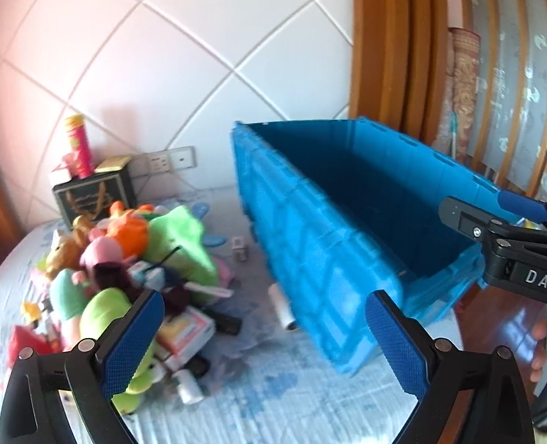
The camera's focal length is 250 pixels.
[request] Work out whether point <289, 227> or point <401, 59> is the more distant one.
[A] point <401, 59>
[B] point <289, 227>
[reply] [A]
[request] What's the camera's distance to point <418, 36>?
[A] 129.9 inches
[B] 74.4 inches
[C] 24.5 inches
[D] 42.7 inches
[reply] [C]
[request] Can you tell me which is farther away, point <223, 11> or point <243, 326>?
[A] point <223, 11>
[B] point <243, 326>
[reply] [A]
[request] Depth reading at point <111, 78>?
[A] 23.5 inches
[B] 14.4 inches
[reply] [A]
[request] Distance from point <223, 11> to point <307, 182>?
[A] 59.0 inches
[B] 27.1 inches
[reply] [B]
